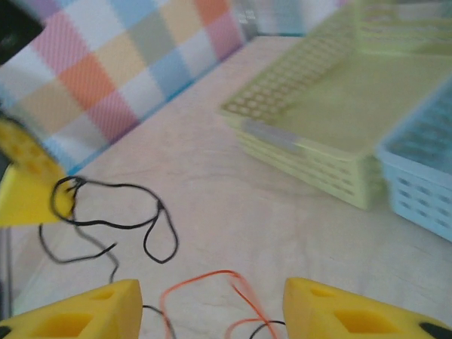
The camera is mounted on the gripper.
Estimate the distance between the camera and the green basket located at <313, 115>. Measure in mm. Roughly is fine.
418
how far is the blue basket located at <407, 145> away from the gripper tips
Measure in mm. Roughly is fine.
235
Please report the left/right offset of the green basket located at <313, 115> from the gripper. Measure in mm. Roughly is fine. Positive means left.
-147
